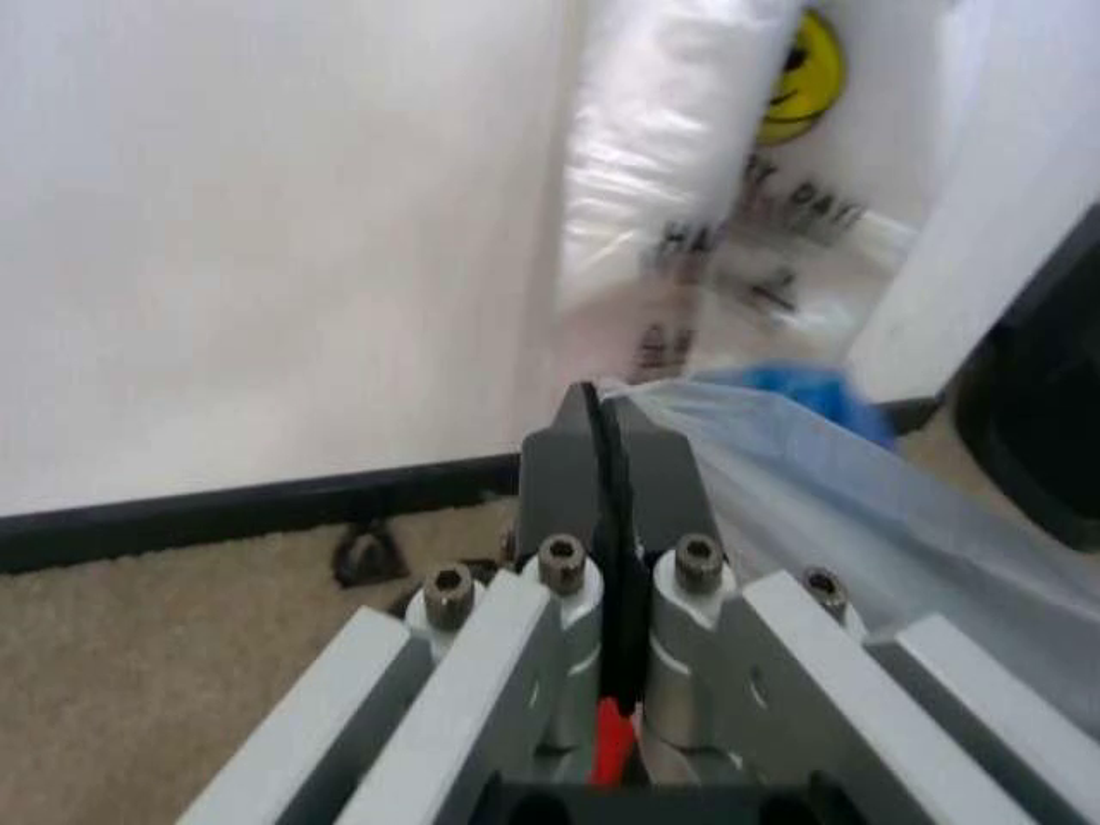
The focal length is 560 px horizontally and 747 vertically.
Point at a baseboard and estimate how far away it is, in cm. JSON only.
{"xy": [109, 531], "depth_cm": 44.9}
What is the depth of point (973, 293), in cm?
60.6
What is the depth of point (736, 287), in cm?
45.3
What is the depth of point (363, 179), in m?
0.341
